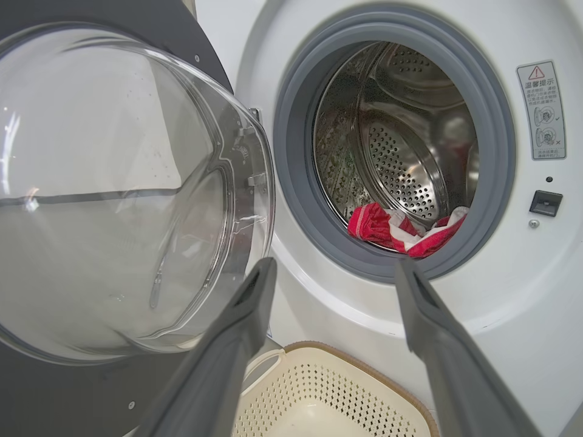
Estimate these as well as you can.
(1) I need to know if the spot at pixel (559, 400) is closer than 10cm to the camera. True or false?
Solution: false
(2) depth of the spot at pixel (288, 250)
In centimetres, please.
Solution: 55.5
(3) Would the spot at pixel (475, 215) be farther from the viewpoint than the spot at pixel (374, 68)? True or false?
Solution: false
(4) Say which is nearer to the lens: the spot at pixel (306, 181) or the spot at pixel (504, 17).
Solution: spot at pixel (504, 17)
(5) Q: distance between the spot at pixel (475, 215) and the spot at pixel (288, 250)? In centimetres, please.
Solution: 33.4
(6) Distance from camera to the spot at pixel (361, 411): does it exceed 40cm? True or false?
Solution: true
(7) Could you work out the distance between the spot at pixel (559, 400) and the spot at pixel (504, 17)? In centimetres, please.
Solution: 38.7
